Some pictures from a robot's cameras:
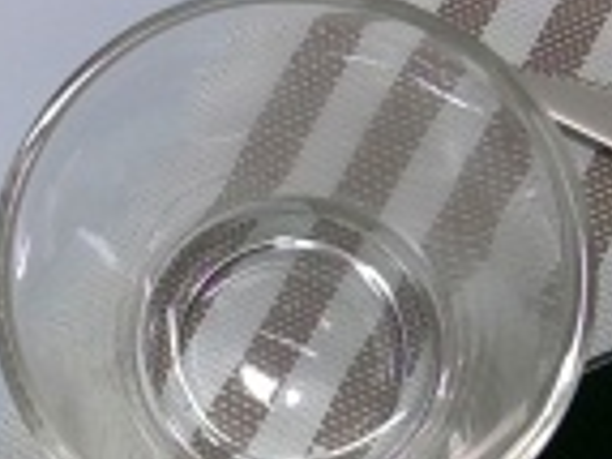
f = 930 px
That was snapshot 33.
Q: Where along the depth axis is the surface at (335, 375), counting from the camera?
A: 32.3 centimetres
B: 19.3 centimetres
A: B
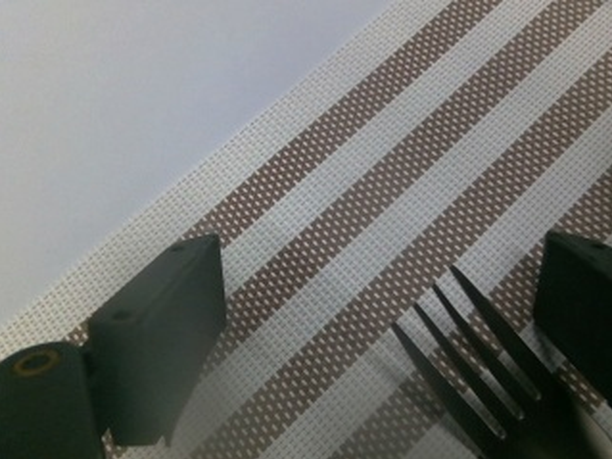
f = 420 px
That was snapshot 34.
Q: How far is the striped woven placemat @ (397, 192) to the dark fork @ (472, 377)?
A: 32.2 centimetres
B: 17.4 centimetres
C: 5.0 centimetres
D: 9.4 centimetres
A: C
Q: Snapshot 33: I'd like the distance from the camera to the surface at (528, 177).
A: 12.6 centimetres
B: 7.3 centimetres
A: A
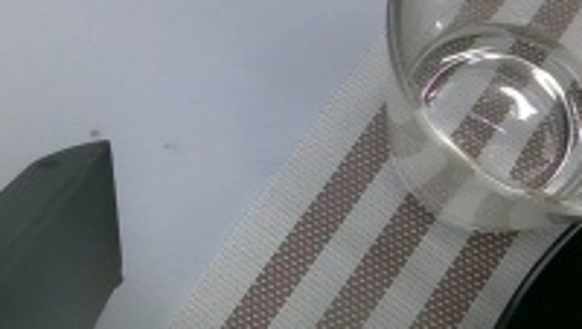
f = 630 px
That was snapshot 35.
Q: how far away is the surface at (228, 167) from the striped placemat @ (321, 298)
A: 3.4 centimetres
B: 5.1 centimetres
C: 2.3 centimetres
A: B
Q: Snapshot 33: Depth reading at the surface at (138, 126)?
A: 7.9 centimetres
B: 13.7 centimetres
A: B
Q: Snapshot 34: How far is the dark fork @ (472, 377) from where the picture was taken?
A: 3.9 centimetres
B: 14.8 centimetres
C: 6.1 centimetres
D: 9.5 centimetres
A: D
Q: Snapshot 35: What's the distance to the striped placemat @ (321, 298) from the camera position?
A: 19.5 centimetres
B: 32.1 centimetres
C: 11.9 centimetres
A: A
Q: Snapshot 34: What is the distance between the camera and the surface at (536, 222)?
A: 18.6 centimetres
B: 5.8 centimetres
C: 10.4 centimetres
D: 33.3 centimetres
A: C
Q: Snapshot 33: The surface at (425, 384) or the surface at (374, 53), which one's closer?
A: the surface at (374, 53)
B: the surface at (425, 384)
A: A
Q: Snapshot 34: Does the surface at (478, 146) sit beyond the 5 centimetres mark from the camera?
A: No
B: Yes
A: B
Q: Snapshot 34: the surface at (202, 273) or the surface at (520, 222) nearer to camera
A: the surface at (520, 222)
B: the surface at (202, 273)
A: B
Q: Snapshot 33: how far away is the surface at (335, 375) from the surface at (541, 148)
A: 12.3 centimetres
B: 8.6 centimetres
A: B
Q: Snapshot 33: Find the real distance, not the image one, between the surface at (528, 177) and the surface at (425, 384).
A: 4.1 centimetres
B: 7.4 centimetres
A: B
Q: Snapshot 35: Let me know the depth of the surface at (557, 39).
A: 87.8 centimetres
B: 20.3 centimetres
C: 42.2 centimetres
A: B
